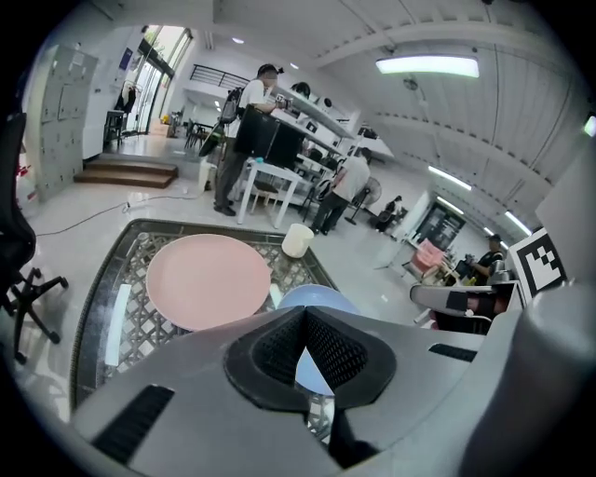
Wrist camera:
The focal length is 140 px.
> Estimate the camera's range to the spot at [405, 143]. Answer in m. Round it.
2.88 meters
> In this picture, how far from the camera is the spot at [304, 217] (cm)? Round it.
252 centimeters
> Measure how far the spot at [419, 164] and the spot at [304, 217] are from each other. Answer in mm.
4356 millimeters
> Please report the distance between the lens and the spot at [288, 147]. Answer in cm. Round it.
145 centimeters
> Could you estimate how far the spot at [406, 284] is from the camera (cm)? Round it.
227 centimeters
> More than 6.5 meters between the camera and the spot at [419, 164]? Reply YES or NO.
NO
